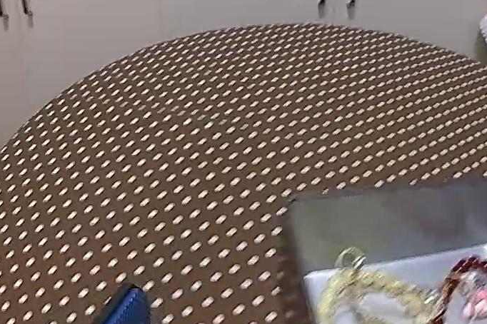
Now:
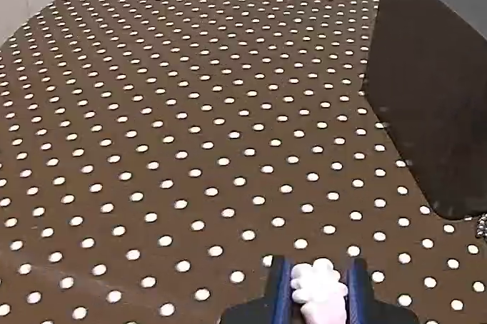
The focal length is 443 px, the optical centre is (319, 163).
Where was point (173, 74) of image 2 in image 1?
[113, 262]
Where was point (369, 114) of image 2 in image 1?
[277, 319]
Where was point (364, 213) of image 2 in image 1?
out of view
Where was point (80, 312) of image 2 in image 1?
out of view
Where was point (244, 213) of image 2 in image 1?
out of view
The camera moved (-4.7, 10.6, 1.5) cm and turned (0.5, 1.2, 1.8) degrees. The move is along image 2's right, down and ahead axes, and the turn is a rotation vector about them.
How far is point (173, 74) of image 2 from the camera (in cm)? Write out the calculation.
In image 1: (113, 262)
Lens distortion: too large to triangulate
Depth ≈ 20.9 cm
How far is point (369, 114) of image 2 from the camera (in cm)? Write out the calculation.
In image 1: (277, 319)
Lens distortion: too large to triangulate
Depth ≈ 20.2 cm
